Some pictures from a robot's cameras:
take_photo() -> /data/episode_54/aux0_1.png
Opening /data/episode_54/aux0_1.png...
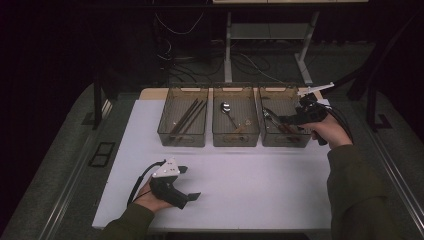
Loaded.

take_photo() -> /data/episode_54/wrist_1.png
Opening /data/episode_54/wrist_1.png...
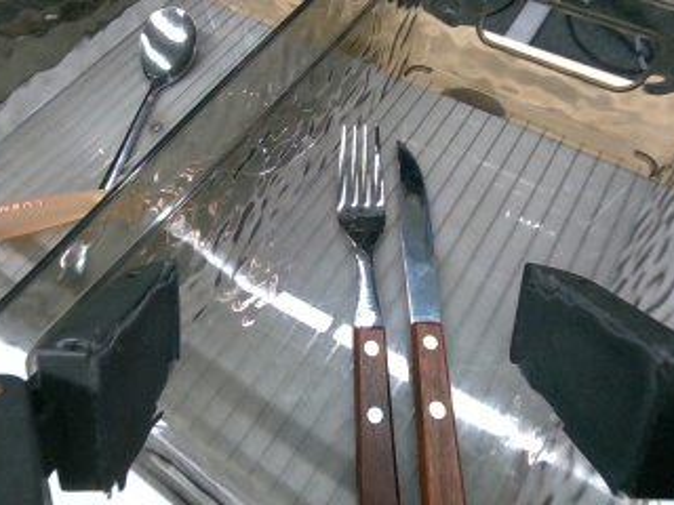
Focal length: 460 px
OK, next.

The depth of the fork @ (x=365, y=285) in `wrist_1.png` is 8.5 inches.
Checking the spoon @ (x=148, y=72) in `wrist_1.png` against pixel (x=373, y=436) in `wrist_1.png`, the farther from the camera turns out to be the spoon @ (x=148, y=72) in `wrist_1.png`.
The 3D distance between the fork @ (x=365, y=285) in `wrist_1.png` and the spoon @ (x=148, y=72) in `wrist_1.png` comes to 7.4 inches.
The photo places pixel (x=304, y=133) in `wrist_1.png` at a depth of 9.2 inches.
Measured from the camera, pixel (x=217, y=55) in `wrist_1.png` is 11.4 inches away.
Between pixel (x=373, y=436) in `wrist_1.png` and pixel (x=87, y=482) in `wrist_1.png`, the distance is 5.1 inches.
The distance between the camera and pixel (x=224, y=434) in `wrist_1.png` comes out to 7.3 inches.
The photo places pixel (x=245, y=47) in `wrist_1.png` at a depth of 11.6 inches.
